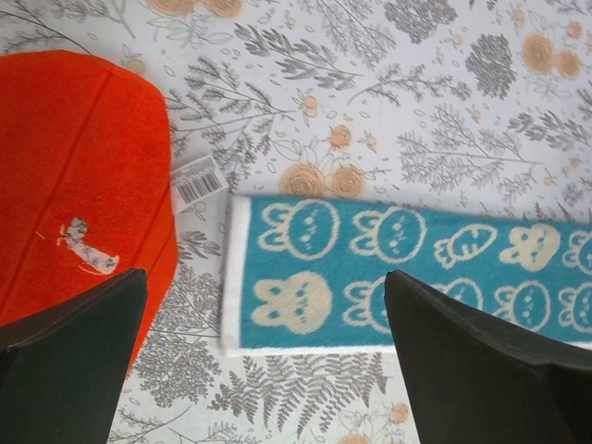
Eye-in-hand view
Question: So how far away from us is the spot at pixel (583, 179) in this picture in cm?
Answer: 43.7

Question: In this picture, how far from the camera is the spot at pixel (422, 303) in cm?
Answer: 11.6

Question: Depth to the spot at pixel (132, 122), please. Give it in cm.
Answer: 27.5

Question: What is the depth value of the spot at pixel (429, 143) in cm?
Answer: 37.3

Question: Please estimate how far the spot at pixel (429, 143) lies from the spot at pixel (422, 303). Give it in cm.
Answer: 28.8

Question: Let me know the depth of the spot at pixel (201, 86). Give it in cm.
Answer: 30.4

